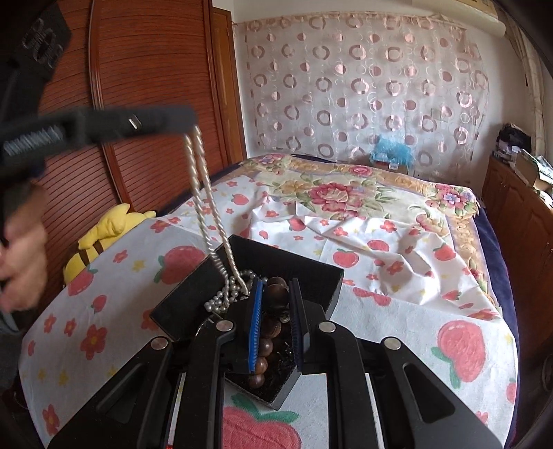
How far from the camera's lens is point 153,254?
309mm

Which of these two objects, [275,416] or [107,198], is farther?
[107,198]

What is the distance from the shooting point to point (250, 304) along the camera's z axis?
0.10 meters

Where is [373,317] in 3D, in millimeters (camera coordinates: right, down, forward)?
(102, 87, 192)

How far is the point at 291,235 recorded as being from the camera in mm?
731

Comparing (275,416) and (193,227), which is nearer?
(275,416)

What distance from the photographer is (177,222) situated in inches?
26.70

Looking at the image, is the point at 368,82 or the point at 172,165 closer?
the point at 172,165

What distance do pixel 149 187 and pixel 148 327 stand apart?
2.779 ft

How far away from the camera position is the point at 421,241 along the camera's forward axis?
0.58 meters

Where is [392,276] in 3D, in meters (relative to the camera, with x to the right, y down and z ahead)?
(0.307, 0.115, 0.493)

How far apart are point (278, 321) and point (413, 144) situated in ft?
6.38

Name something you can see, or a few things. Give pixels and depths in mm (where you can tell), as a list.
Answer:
- strawberry-print cloth (397, 332): 172 mm
- black jewelry box (277, 256): 208 mm
- pearl necklace (207, 207)

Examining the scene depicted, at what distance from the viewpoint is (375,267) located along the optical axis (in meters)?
0.56

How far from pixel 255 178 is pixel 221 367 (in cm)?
108.8

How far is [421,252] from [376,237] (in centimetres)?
18.5

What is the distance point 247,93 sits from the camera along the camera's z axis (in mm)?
1830

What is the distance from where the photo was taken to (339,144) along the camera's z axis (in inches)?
69.80
